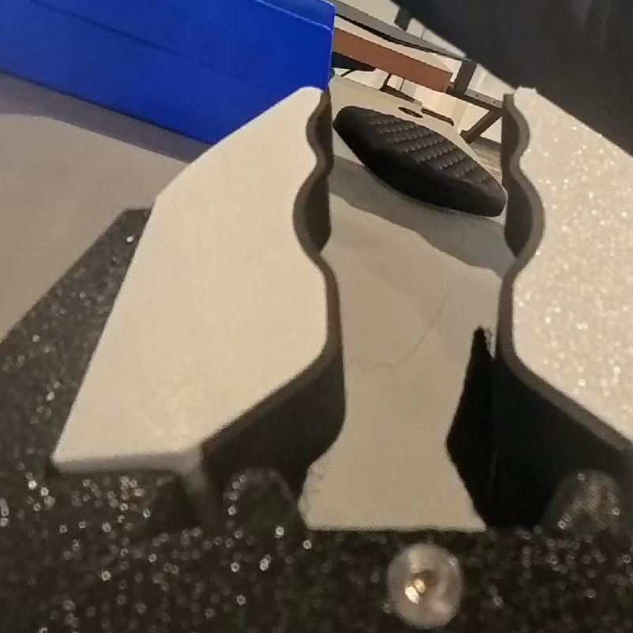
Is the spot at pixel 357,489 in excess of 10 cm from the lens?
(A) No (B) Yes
B
